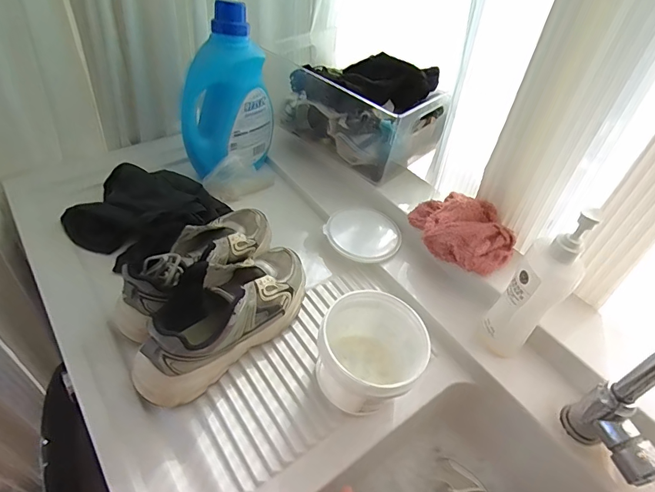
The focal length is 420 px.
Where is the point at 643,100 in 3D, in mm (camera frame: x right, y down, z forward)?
(343, -158, 450)

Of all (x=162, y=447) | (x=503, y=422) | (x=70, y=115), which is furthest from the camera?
(x=70, y=115)

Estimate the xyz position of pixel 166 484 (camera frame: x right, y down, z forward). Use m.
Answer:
(-0.163, 0.241, 0.420)

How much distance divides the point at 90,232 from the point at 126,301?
186mm

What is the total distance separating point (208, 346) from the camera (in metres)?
0.449

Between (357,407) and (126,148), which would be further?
(126,148)

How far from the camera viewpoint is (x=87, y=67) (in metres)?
0.695

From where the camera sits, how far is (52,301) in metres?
0.586

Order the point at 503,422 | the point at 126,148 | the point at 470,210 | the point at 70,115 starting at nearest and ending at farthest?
the point at 503,422 → the point at 470,210 → the point at 70,115 → the point at 126,148

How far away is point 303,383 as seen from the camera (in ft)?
1.727

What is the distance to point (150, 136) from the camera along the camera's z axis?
0.848 m

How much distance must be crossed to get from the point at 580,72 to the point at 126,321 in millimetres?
623

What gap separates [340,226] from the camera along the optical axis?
0.703 m

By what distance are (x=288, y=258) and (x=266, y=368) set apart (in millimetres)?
151

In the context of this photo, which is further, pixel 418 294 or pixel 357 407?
pixel 418 294

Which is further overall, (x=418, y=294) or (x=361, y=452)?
(x=418, y=294)

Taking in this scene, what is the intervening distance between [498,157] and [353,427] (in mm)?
426

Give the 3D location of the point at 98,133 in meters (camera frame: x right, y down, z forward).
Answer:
(-0.434, -0.213, 0.787)

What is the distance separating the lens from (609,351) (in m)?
0.566

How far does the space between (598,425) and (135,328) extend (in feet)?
1.831

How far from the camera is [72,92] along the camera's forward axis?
0.693m

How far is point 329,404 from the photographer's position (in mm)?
507

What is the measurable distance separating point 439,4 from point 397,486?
3.083 ft
